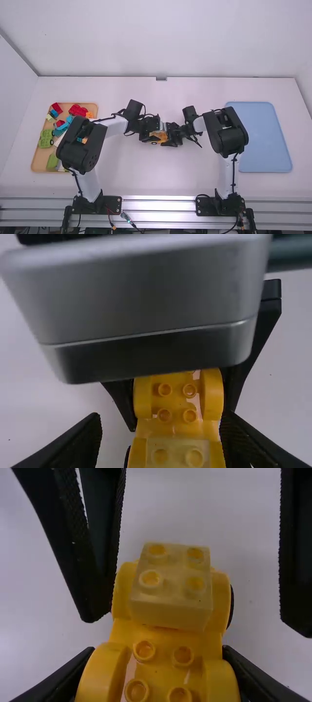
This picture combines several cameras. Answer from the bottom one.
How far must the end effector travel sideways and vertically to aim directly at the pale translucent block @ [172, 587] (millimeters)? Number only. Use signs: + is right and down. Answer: 6, -39
